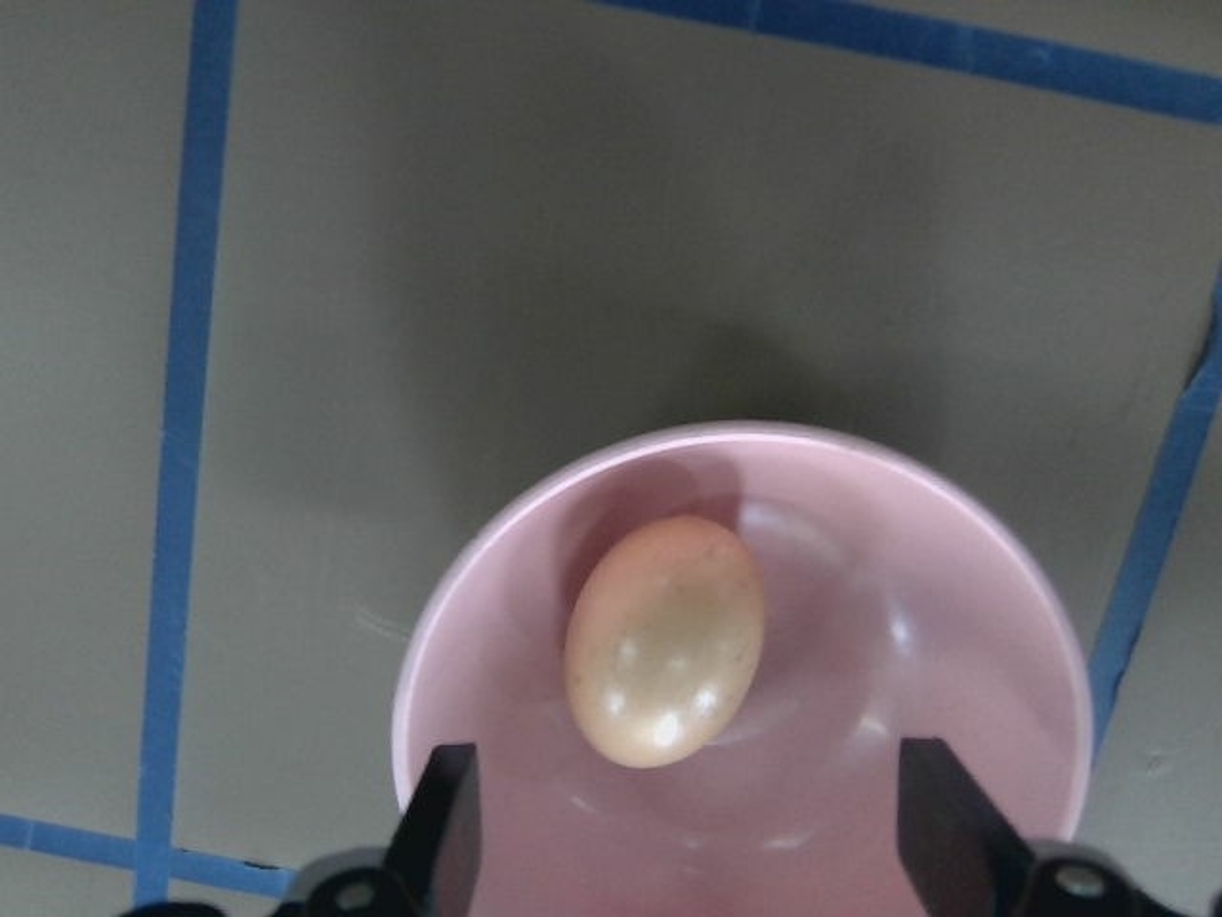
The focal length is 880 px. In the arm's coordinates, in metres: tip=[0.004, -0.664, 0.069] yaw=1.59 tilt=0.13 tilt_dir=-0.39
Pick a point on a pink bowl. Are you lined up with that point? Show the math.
Pink bowl: pixel (955, 614)
Going straight down, the gripper lands at: (681, 704)
Error right in the picture ~ 0.058 m
Error up in the picture ~ 0.017 m
Picture right, in the arm's axes = (cos(yaw), sin(yaw)) = (cos(1.59), sin(1.59)) = (-0.019, 1.000)
Picture up, in the arm's axes = (-sin(yaw), cos(yaw)) = (-1.000, -0.019)
Move = error right * picture right + error up * picture up = 0.058 * (-0.019, 1.000) + 0.017 * (-1.000, -0.019) = (-0.018, 0.058) m
Target = tip + move = (0.004, -0.664) + (-0.018, 0.058) = (-0.014, -0.606) m
Distance to move = sqrt((-0.018)**2 + 0.058**2) = 0.061 m
Lined up (within 0.02 m)? 0.061 >= 0.02, so no
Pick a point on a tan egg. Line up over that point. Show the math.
Tan egg: pixel (665, 642)
Going straight down, the gripper lands at: (681, 704)
Error right in the picture ~ -0.004 m
Error up in the picture ~ 0.012 m
Picture right, in the arm's axes = (cos(yaw), sin(yaw)) = (cos(1.59), sin(1.59)) = (-0.019, 1.000)
Picture up, in the arm's axes = (-sin(yaw), cos(yaw)) = (-1.000, -0.019)
Move = error right * picture right + error up * picture up = -0.004 * (-0.019, 1.000) + 0.012 * (-1.000, -0.019) = (-0.012, -0.004) m
Target = tip + move = (0.004, -0.664) + (-0.012, -0.004) = (-0.008, -0.668) m
Distance to move = sqrt((-0.012)**2 + (-0.004)**2) = 0.013 m
Already lined up (within 0.02 m)? 0.013 < 0.02, so yes
